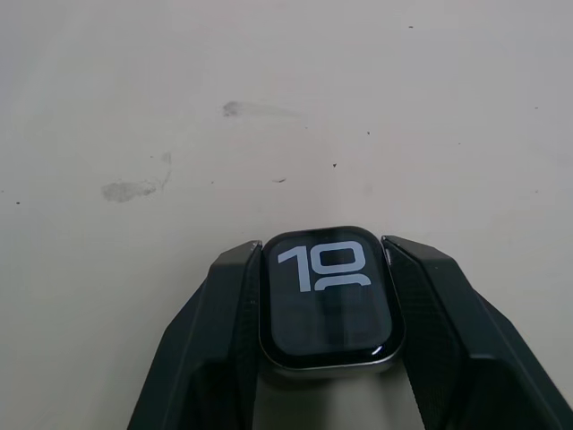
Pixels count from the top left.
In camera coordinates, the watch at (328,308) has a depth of 8.5 cm.
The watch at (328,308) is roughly 3.3 cm across.
